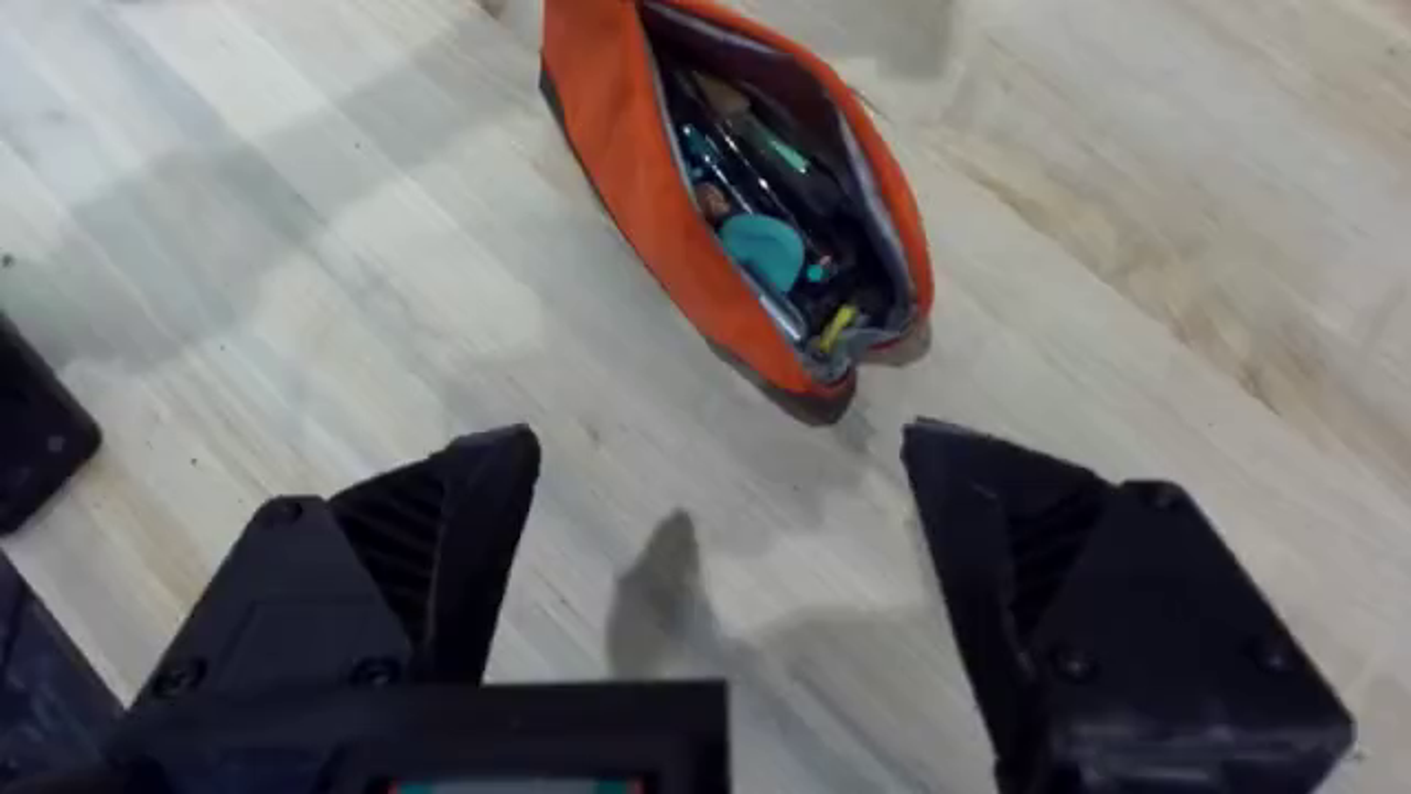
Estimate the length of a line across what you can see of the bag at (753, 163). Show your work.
Physical size: about 10.5 cm
Endpoints: (636, 250), (851, 92)
Apparent size = sqrt((851 - 636)^2 + (250 - 92)^2) = 267 px
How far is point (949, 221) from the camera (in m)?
0.38
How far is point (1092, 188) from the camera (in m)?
0.38
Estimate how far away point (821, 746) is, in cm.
34.0
